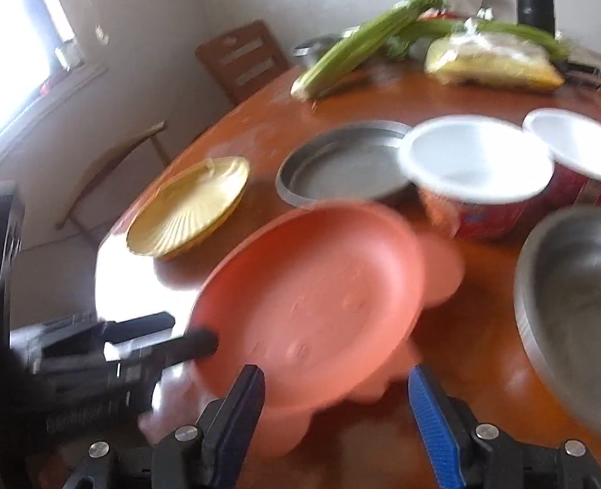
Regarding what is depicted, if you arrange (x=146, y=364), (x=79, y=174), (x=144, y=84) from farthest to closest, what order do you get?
(x=144, y=84) → (x=79, y=174) → (x=146, y=364)

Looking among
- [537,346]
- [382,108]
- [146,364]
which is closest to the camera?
[537,346]

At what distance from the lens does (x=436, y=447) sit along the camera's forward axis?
72mm

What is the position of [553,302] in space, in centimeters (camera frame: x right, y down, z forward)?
(15.0, 3.0, 14.1)

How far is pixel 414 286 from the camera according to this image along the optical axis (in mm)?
150

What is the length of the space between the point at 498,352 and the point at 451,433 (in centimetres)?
10.4

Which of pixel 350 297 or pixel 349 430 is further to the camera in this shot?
pixel 350 297

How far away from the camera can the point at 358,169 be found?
0.974 feet

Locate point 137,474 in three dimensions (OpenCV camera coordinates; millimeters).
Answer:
(-46, 57, 58)

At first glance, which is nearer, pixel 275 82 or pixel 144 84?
pixel 275 82

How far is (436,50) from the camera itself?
40.9 cm

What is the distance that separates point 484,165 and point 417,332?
6.46 inches

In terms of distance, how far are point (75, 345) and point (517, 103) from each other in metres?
0.535

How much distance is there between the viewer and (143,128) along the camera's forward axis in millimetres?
1064

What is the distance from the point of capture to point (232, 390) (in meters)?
0.096

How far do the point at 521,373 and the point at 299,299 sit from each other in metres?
0.140

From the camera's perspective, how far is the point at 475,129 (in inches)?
8.53

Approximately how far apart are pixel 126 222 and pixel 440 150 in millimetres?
404

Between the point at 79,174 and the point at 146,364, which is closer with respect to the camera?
the point at 146,364

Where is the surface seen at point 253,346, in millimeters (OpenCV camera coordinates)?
(-30, 61, 184)

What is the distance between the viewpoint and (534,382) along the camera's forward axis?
12.2cm

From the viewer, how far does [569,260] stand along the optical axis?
14.0 centimetres

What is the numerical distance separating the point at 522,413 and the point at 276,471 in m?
0.137
